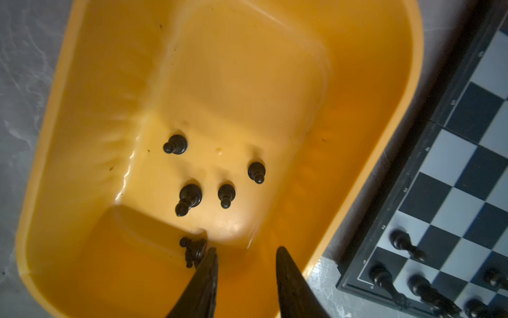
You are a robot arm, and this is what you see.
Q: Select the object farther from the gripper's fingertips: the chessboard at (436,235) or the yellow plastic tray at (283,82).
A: the chessboard
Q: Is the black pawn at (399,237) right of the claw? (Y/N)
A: Y
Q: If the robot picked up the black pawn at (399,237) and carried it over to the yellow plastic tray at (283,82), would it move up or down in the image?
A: up
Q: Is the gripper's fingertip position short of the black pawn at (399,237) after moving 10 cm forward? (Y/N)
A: N
